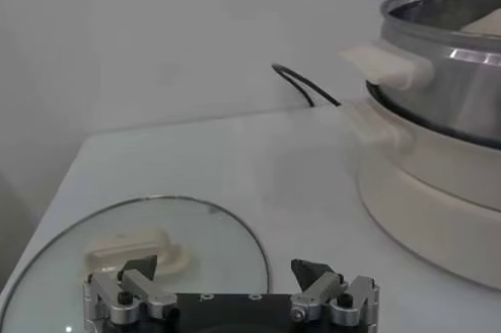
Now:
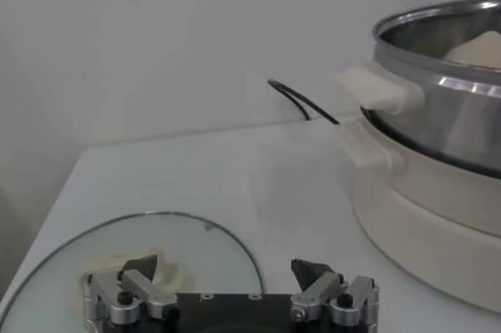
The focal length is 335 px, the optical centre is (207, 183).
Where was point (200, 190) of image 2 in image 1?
[203, 175]
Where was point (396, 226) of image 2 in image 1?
[402, 206]
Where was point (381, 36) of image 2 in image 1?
[390, 13]
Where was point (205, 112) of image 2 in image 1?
[208, 98]
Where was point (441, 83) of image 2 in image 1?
[452, 56]
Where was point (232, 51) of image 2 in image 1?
[236, 35]
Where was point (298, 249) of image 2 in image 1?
[302, 230]
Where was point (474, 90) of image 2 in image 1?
[486, 61]
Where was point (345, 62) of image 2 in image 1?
[350, 46]
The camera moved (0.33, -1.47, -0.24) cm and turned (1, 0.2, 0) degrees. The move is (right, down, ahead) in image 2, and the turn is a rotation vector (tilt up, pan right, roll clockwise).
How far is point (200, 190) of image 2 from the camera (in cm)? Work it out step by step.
In image 1: (203, 175)
Lens distortion: small
With the camera's turn undone = (203, 175) rotated by (-1, -0.2, 0) degrees = (202, 181)
Shift in y = 181 - 190 = -9 px, too small to triangulate
Depth ≈ 51.2 cm
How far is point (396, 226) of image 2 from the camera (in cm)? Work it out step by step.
In image 1: (402, 206)
Lens distortion: small
With the camera's turn undone = (402, 206) rotated by (-1, -0.2, 0) degrees = (401, 212)
Shift in y = 212 - 226 = -14 px
Pixels from centre = 212 - 183 = 29 px
Depth = (focal length * move down - pixels from centre * move ahead) / shift = (335 * (-1.47) - 29 * (-0.24)) / (-14) = (-492.45 - (-6.96)) / (-14) = -485.49 / (-14) = 34.7 cm
